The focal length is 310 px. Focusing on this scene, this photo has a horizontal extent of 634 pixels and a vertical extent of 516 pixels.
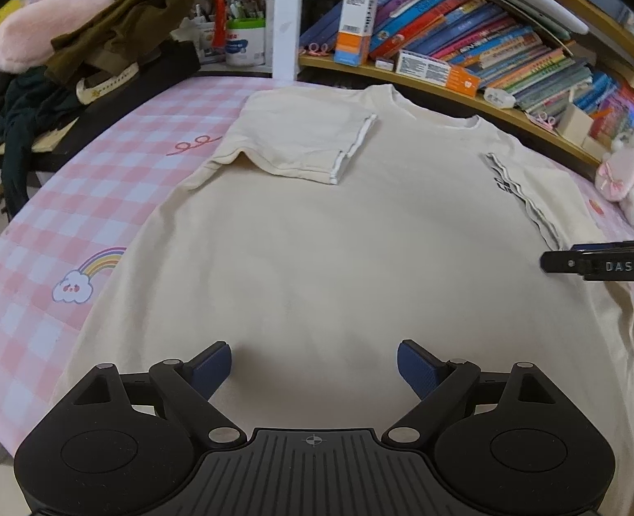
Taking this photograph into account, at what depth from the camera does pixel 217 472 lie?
45 mm

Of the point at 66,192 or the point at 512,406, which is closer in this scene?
the point at 512,406

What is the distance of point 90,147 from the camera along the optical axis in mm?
297

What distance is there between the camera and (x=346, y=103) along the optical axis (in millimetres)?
386

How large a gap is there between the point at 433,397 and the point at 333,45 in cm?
57.2

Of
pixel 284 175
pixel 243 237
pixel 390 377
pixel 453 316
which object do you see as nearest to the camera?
pixel 390 377

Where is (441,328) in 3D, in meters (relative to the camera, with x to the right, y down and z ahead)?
(0.079, 0.044, 0.178)

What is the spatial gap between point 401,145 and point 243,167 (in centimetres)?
17.9

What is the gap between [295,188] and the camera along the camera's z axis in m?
0.252

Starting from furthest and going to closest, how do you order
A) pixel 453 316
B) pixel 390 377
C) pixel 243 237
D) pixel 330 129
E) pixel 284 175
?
pixel 330 129 → pixel 284 175 → pixel 243 237 → pixel 453 316 → pixel 390 377

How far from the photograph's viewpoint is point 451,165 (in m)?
0.310

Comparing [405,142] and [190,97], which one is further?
[190,97]

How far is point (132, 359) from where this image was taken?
0.146m

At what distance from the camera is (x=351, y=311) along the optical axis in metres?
0.181

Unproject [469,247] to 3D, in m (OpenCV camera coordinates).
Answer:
(0.124, -0.009, 0.228)

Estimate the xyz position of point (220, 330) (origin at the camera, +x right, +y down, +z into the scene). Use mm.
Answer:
(-55, 41, 165)

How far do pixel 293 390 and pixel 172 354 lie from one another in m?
0.071

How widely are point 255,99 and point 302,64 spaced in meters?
0.165

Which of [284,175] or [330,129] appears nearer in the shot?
[284,175]

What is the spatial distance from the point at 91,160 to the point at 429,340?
1.279ft

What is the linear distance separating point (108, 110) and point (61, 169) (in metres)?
0.122

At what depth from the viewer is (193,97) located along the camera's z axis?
39.4 cm

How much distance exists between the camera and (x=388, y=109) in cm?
38.2
